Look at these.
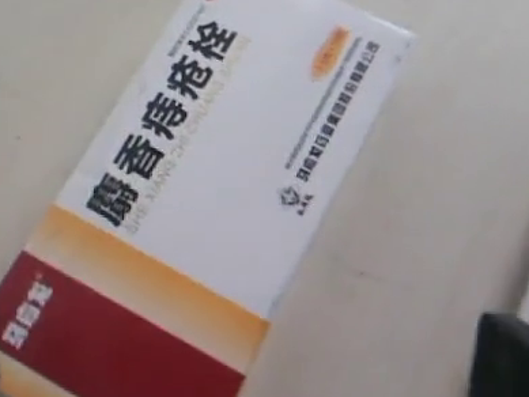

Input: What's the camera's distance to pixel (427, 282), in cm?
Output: Roughly 18.2 centimetres
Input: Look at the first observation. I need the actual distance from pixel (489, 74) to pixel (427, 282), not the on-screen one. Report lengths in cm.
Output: Roughly 6.4 centimetres
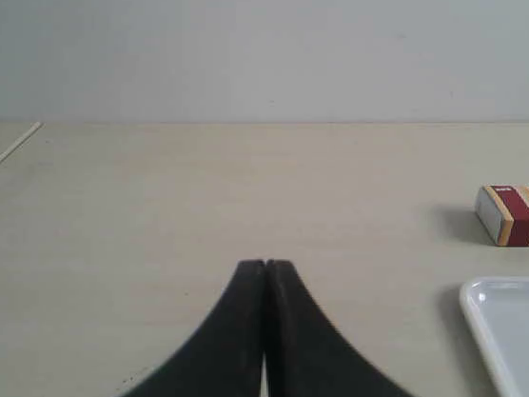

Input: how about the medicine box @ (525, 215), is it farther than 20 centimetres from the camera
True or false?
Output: True
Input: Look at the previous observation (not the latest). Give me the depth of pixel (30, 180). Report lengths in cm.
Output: Roughly 18.9 centimetres
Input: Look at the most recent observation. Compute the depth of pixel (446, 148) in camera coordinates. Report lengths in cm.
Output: Roughly 59.5 centimetres
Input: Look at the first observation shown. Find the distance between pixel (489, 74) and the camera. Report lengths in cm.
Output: Roughly 19.7 centimetres
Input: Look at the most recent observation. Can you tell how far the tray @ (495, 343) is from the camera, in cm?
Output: Roughly 34.1 centimetres
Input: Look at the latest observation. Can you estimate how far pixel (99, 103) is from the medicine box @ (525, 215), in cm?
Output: Roughly 57.0 centimetres
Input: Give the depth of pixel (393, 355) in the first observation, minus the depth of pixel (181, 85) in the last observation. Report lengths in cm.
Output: -48.9 centimetres
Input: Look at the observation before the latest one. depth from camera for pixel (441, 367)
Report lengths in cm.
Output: Roughly 17.6 centimetres
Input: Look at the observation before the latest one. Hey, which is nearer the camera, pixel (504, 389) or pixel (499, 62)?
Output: Pixel (504, 389)
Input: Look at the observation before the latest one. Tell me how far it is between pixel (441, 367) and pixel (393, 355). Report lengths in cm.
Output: Roughly 1.2 centimetres
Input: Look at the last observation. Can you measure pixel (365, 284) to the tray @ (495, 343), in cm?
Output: Roughly 10.1 centimetres
